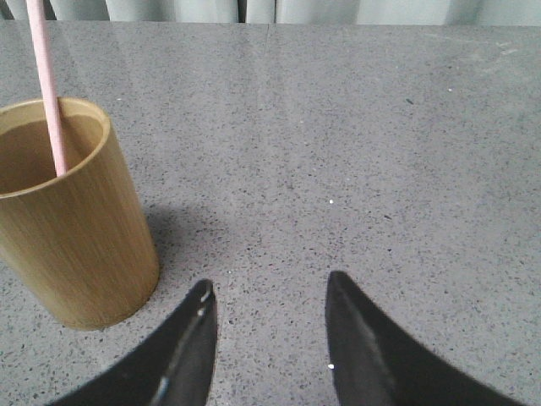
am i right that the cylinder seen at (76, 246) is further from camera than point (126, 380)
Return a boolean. true
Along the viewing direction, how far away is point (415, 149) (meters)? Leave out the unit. 0.40
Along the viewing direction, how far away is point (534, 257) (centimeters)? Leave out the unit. 31
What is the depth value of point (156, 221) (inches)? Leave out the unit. 13
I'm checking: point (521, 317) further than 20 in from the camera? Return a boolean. false
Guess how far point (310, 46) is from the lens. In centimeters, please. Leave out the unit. 54
